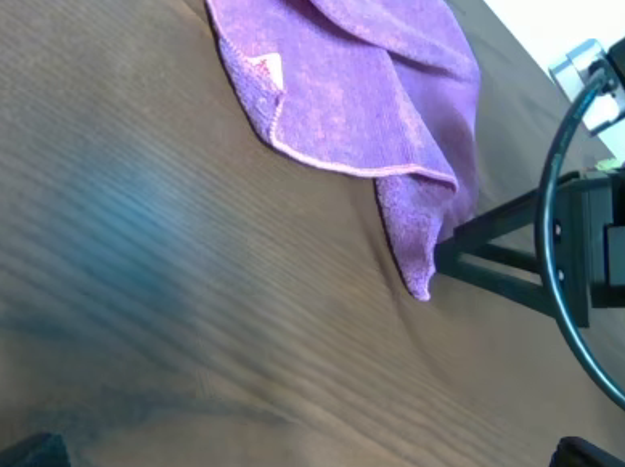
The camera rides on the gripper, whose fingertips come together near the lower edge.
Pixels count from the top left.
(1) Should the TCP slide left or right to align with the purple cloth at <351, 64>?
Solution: right
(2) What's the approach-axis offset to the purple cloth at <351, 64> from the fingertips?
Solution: 29.5 cm
